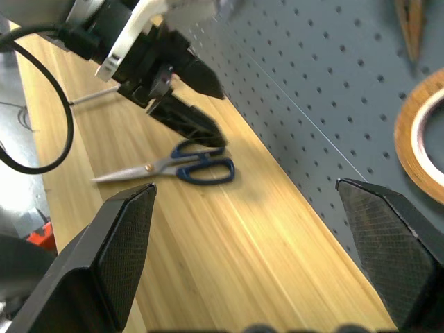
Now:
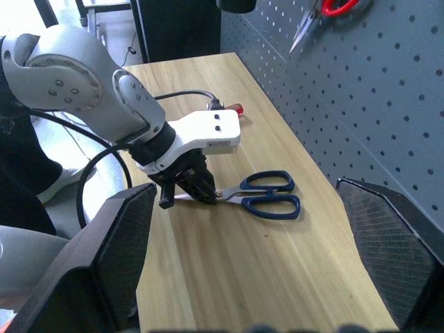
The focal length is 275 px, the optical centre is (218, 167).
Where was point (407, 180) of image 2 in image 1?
[330, 132]
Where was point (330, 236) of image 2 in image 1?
[264, 191]
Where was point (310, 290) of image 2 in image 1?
[247, 242]
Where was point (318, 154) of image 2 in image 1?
[251, 115]
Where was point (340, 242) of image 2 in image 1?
[273, 196]
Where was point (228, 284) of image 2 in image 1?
[166, 246]
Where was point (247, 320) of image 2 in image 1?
[187, 278]
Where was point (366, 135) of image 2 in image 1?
[294, 91]
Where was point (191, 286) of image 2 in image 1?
hidden
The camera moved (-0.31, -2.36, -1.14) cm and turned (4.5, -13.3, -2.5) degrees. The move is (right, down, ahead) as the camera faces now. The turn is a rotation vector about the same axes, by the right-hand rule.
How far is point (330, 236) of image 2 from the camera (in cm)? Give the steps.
Match in image 1: (264, 191)
Lens distortion: small
Corrected for the turn = (264, 191) rotated by (-4.5, 13.3, 2.5) degrees = (333, 219)
Disparity in y = 219 - 236 = -17 px
Pixels from centre = 219 - 167 = 52 px
Depth = (focal length * move down - pixels from centre * move ahead) / disparity = (275 * (-2.36) - 52 * (-1.14)) / (-17) = (-649 - (-59.28)) / (-17) = -589.72 / (-17) = 34.7 cm
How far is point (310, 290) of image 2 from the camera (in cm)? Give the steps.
Match in image 1: (247, 242)
Lens distortion: small
Corrected for the turn = (247, 242) rotated by (-4.5, 13.3, 2.5) degrees = (312, 273)
Disparity in y = 273 - 290 = -17 px
Pixels from centre = 273 - 167 = 106 px
Depth = (focal length * move down - pixels from centre * move ahead) / disparity = (275 * (-2.36) - 106 * (-1.14)) / (-17) = (-649 - (-120.84)) / (-17) = -528.16 / (-17) = 31.1 cm
